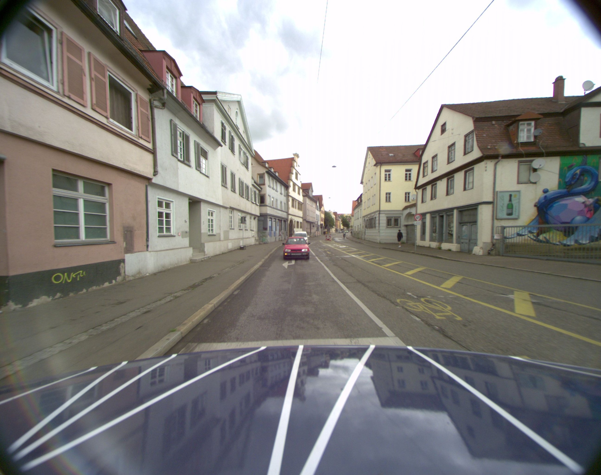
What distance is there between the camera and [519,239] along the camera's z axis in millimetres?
14028

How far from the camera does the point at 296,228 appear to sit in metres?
42.5

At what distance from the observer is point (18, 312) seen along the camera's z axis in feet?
14.3

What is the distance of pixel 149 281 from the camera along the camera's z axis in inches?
300

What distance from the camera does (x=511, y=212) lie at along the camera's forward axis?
550 inches

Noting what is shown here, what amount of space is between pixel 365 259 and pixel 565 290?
28.5 feet

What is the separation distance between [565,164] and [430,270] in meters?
12.9

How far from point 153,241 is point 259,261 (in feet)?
18.1

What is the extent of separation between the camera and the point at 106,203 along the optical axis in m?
6.46

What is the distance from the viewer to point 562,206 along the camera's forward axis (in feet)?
44.7

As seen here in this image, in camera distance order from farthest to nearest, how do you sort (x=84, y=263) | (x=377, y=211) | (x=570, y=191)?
(x=377, y=211) > (x=570, y=191) > (x=84, y=263)

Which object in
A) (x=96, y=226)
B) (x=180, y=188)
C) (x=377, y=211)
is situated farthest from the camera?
(x=377, y=211)

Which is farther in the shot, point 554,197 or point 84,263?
point 554,197

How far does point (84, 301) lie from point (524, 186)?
22.7m

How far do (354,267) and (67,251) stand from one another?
34.3ft

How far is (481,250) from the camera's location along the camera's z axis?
47.4 feet

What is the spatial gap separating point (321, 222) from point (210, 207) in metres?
60.8

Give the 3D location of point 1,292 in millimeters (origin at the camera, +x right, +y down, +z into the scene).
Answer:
(-5875, 1029, 4128)

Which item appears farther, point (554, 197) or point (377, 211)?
point (377, 211)

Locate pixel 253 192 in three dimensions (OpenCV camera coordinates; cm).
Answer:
(-559, -552, 2447)

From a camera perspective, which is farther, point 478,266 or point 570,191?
point 570,191

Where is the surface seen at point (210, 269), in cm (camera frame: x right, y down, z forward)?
(-434, 141, 1005)

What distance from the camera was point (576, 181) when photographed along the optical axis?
13.5 metres
